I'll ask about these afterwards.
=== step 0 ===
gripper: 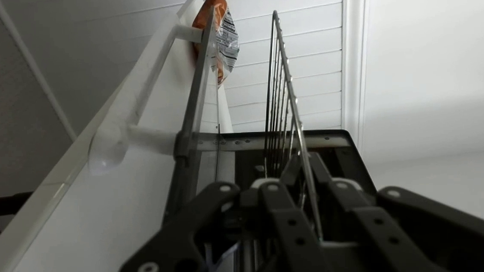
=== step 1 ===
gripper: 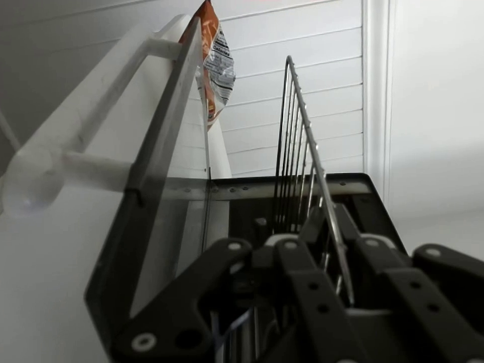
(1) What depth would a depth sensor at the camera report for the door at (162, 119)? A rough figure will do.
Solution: 16 centimetres.
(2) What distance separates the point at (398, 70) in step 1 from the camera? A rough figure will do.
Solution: 107 centimetres.
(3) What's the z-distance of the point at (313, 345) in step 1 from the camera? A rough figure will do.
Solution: 7 centimetres.
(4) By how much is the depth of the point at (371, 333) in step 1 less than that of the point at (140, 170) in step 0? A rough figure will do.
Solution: 15 centimetres.
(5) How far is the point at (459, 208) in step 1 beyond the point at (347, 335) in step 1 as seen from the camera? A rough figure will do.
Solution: 123 centimetres.
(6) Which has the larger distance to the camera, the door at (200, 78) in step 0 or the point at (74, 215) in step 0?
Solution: The door at (200, 78) in step 0.
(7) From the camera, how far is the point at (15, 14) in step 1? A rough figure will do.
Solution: 103 centimetres.
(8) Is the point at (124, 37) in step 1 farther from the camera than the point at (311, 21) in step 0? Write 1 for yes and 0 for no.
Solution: 0
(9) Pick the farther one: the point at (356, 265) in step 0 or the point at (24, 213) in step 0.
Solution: The point at (24, 213) in step 0.
